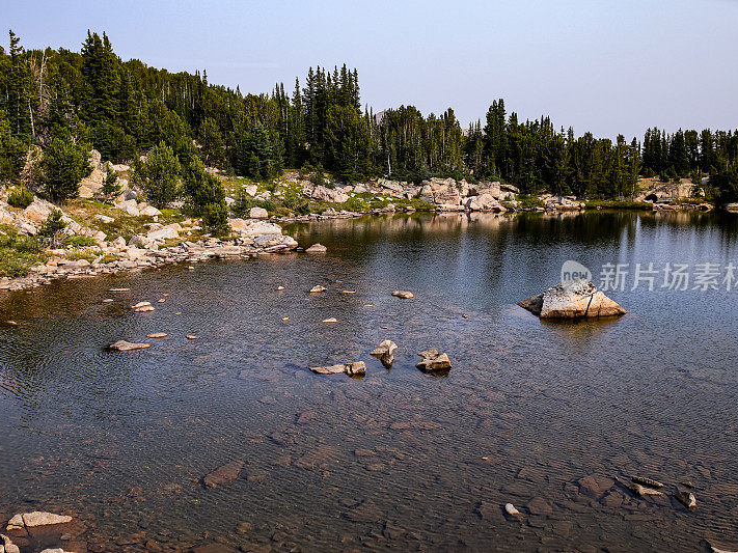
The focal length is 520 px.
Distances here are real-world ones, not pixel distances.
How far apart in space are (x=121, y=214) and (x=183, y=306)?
4110cm

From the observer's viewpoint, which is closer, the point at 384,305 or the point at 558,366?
the point at 558,366

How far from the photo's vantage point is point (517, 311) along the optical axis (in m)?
36.7

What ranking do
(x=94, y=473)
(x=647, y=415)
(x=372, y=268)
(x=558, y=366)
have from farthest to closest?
1. (x=372, y=268)
2. (x=558, y=366)
3. (x=647, y=415)
4. (x=94, y=473)

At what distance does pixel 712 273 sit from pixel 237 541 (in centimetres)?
5155

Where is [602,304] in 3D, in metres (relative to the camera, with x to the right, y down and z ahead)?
(15.97, 1.92, 35.36)

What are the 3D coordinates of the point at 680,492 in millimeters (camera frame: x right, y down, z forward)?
(9425, 6535, 15619)

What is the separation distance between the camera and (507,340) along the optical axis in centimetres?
3057

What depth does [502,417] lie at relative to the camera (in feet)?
68.8

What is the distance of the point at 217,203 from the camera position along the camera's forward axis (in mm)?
72346

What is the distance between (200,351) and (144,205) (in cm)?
5815

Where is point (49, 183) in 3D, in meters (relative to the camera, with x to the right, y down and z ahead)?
(-40.62, -11.87, 66.67)

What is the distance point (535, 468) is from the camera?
17.2 m

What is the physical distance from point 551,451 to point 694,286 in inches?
1326

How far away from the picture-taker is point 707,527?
14276mm

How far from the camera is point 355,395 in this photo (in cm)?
2307

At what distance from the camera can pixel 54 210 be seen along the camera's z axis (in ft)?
183

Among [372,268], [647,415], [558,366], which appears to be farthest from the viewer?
[372,268]

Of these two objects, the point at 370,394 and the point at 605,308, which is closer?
the point at 370,394

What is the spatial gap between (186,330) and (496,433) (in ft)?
69.4

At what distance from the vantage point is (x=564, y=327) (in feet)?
109

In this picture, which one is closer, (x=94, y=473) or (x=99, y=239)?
(x=94, y=473)

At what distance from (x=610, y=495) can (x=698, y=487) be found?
9.55ft
